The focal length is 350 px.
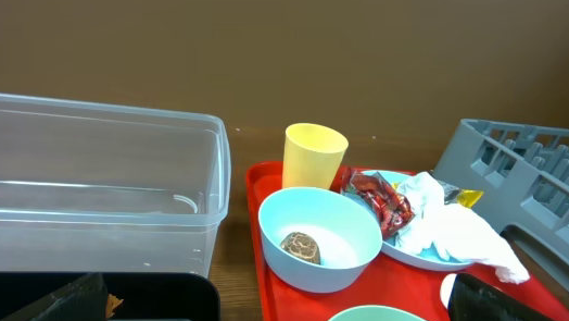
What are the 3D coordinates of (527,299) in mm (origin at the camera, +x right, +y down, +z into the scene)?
(250, 143, 358)

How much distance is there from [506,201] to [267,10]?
1.430 feet

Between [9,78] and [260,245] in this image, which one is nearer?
[260,245]

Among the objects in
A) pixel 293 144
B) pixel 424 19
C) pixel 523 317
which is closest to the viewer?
pixel 523 317

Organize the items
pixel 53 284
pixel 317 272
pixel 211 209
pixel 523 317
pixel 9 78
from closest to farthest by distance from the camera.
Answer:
pixel 523 317 < pixel 53 284 < pixel 317 272 < pixel 211 209 < pixel 9 78

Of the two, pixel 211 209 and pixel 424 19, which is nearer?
pixel 211 209

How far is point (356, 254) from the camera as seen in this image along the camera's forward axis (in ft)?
1.136

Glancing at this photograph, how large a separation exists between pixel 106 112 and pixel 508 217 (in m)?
0.495

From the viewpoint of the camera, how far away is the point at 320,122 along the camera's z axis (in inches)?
26.02

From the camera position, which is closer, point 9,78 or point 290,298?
point 290,298

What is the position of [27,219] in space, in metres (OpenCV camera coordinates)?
(-0.157, 0.036, 0.211)

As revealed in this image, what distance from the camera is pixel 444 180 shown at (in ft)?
1.852

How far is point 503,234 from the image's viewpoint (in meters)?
0.455

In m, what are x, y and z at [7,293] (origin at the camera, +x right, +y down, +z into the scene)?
(-0.189, 0.090, 0.235)

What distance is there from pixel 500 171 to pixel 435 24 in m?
0.285

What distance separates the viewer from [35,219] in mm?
212

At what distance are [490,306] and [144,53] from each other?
57.2 cm

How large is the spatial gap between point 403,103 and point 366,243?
0.412m

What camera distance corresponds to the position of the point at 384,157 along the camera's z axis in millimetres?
616

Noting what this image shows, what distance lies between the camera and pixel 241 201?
42.6 centimetres

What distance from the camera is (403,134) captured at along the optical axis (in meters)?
0.710

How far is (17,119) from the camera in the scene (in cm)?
35.1

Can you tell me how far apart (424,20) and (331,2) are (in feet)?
0.555
